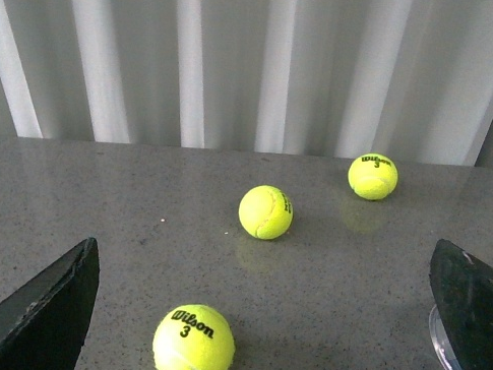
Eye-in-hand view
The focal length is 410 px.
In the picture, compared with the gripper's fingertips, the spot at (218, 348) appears lower.
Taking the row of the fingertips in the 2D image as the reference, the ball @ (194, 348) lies below it.
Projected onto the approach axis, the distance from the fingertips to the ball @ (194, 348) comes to 12.6 cm.
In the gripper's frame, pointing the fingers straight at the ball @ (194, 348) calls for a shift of 3.2 cm to the left and 20.8 cm down.
